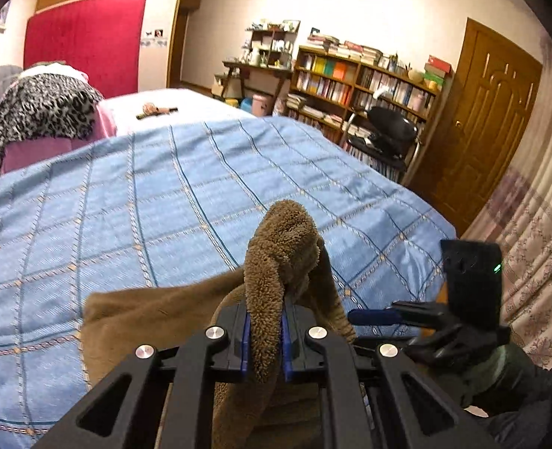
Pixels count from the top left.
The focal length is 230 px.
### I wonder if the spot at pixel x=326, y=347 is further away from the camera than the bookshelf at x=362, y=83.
No.

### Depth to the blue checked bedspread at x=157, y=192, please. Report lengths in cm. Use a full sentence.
Measured from the camera, the blue checked bedspread at x=157, y=192 is 45.4 centimeters away.

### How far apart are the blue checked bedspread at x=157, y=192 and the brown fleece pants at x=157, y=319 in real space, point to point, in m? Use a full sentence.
The straight-line distance between the blue checked bedspread at x=157, y=192 and the brown fleece pants at x=157, y=319 is 0.353 meters.

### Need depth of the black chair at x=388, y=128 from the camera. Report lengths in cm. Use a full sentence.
The distance from the camera to the black chair at x=388, y=128 is 152.6 centimeters.

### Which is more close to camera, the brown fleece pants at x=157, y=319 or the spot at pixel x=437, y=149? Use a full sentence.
Looking at the brown fleece pants at x=157, y=319 and the spot at pixel x=437, y=149, the camera sits closer to the brown fleece pants at x=157, y=319.

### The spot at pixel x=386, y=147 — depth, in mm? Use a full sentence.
Relative to the camera, the spot at pixel x=386, y=147 sits at a depth of 1446 millimeters.

